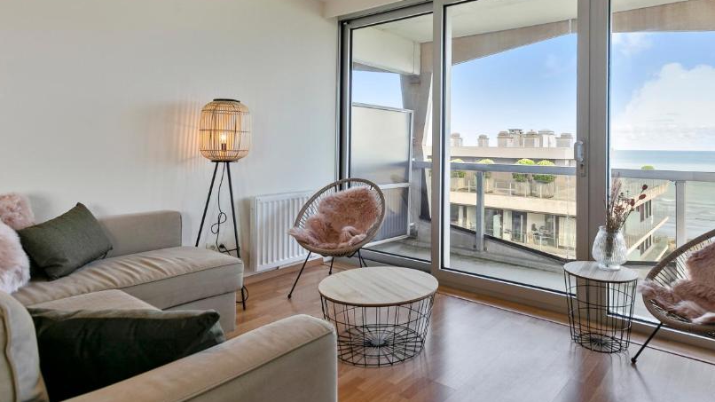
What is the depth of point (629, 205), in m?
2.621
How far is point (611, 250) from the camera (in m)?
2.520
